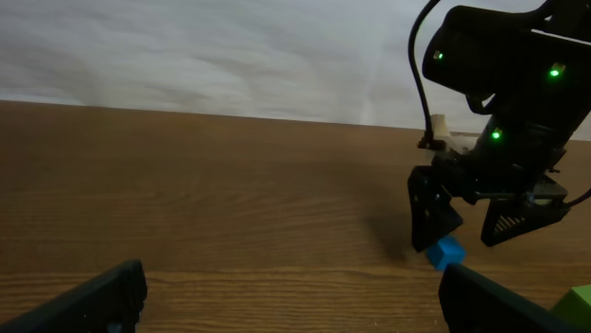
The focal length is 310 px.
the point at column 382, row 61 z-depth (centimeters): 60.8
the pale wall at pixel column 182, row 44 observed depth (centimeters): 53.9
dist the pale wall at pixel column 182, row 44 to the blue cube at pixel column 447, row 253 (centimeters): 52.1
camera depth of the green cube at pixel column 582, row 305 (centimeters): 21.9
